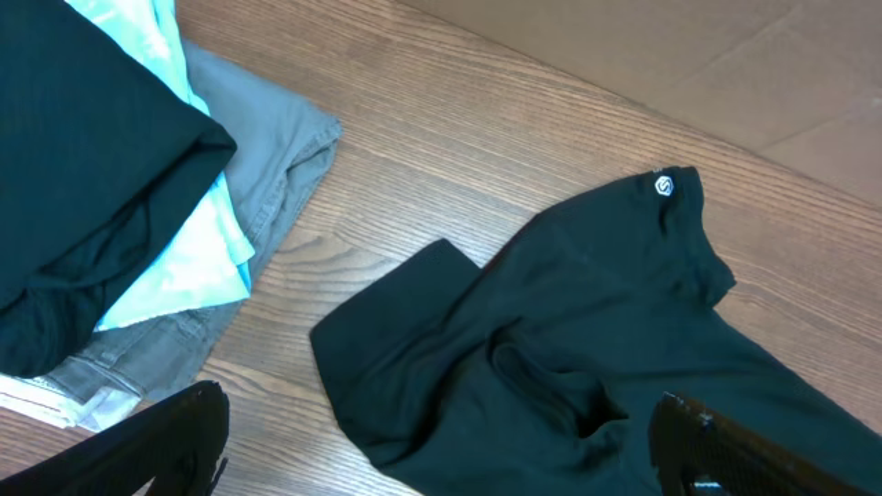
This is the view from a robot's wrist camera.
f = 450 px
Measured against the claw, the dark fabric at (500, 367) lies right.
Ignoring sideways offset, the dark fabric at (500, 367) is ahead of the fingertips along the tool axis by 234 mm.
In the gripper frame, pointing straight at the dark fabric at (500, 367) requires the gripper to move down.
